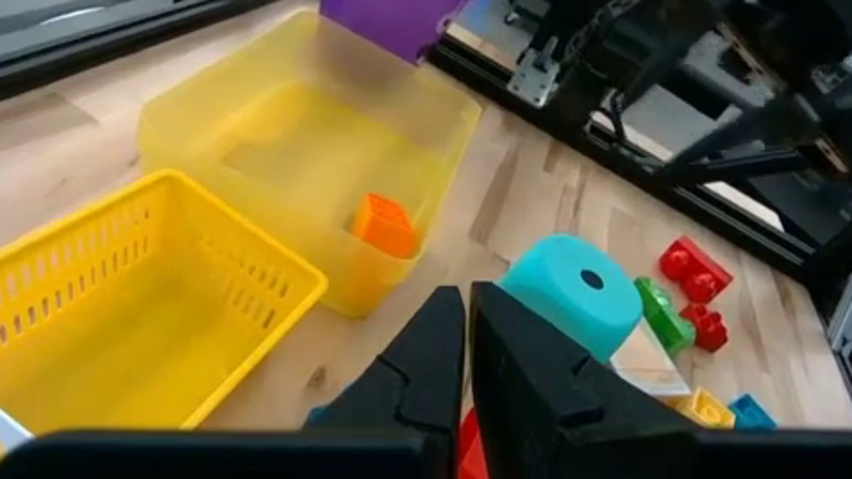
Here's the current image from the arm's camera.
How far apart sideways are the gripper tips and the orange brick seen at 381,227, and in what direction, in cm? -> 3.0 centimetres left
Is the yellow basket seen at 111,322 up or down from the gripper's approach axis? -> down
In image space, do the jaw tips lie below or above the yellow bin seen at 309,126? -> below
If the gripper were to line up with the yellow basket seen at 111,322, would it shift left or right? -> left
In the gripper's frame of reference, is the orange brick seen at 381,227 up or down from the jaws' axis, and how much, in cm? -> 7.9 centimetres down
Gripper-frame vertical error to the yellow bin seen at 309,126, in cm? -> 5.3 centimetres down
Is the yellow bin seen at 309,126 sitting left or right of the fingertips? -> left
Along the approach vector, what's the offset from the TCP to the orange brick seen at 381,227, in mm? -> ~235 millimetres
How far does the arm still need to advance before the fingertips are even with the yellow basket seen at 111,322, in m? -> ~0.167 metres
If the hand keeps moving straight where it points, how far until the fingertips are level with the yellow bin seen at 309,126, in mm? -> ~409 millimetres
